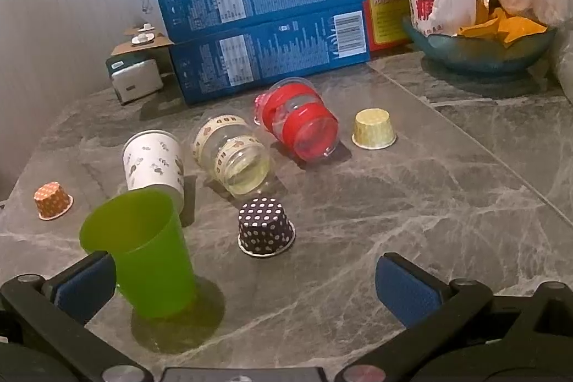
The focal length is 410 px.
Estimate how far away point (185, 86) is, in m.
0.61
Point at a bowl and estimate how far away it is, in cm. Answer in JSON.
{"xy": [466, 55], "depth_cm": 45.2}
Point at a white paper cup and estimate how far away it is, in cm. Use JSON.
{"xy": [152, 154], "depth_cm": 39.1}
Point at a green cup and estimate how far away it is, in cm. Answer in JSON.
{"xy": [136, 227], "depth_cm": 29.4}
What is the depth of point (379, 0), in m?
0.59
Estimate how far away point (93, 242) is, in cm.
27.2
